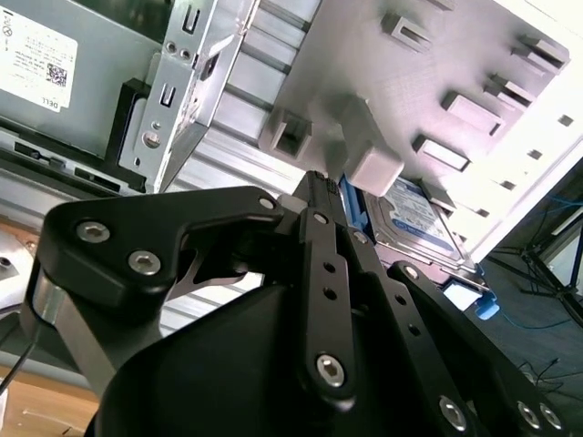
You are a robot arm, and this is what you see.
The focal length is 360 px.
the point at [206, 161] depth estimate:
39 centimetres
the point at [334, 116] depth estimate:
35 centimetres
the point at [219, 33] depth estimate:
19 centimetres
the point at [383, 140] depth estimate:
24 centimetres
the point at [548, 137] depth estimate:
36 centimetres
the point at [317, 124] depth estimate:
36 centimetres
